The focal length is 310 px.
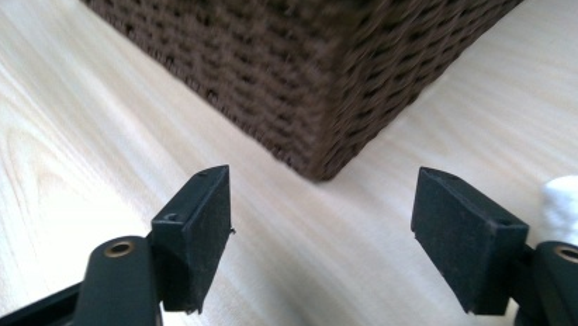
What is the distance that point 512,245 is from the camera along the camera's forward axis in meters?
0.065

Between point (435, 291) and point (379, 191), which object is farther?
point (379, 191)

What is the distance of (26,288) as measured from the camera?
13.4 centimetres

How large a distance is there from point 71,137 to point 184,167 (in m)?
0.073

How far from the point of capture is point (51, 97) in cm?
19.5

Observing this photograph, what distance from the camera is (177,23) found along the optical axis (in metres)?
0.159

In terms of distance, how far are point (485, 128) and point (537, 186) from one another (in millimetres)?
42

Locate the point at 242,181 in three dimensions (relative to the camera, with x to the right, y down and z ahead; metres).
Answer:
(-0.025, 0.010, 0.164)

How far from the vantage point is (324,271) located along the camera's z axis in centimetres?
13.8

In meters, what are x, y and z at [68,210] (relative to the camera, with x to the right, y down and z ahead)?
(-0.111, 0.024, 0.154)

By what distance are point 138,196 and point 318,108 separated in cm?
10.5

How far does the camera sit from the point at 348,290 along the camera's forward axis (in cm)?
13.4

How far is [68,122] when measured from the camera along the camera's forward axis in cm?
18.4

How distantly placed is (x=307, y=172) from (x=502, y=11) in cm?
21.4

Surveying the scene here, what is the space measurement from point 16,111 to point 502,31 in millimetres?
347

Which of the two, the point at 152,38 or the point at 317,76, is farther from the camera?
the point at 152,38

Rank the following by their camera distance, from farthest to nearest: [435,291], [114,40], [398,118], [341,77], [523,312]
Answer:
[114,40] > [398,118] > [435,291] > [341,77] > [523,312]

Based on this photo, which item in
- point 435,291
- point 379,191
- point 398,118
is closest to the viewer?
point 435,291

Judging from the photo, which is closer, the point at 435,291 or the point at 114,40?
the point at 435,291

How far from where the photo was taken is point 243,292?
133 millimetres

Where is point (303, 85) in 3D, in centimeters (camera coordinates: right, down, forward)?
(0.5, -3.0, 11.8)

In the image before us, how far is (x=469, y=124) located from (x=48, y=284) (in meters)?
0.235

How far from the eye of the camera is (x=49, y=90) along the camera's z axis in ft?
0.653
